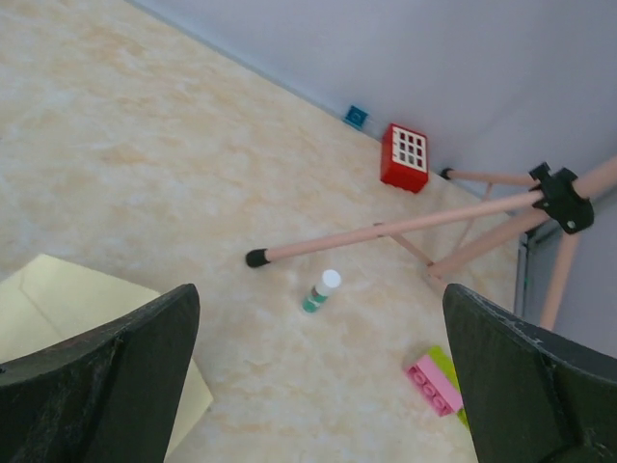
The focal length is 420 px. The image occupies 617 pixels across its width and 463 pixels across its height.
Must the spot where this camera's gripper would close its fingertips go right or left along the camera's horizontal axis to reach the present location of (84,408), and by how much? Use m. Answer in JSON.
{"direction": "left", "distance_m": 0.047}

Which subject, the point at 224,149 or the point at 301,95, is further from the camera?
the point at 301,95

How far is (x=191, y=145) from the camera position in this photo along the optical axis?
0.542m

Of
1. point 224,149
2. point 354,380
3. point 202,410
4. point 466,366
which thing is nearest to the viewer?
point 466,366

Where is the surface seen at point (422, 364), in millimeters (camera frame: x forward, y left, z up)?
(449, -126, -145)

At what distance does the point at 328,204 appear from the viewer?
22.09 inches

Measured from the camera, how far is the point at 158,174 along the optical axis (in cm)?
50.5

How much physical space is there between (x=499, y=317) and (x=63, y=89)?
0.583m

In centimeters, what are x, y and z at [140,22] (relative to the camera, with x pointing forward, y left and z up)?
(62.9, 24.8, 30.9)

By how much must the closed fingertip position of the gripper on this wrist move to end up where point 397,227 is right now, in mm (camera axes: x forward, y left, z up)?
(260, -84, 26)

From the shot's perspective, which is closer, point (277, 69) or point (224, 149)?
point (224, 149)

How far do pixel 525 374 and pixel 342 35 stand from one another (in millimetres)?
595

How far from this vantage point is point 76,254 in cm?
42.9

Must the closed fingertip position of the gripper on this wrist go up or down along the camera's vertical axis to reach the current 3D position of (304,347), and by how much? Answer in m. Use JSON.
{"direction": "down", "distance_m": 0.104}

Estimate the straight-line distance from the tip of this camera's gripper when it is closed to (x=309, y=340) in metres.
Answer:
0.322

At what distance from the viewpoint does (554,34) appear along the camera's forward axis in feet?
1.620

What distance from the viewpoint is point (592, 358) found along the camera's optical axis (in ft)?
0.266

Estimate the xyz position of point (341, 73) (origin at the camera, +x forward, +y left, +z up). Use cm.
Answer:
(63.8, -5.2, 24.2)

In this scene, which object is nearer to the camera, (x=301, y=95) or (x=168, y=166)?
(x=168, y=166)

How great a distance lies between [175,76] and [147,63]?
0.136 feet

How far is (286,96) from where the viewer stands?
0.646 metres

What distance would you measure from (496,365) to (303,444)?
34.9 centimetres

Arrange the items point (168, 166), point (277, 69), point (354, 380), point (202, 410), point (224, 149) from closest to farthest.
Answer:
1. point (202, 410)
2. point (354, 380)
3. point (168, 166)
4. point (224, 149)
5. point (277, 69)

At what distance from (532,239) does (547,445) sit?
67.0 centimetres

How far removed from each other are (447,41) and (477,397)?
1.793 ft

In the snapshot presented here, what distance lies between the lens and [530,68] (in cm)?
53.2

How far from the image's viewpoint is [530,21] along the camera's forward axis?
1.620 feet
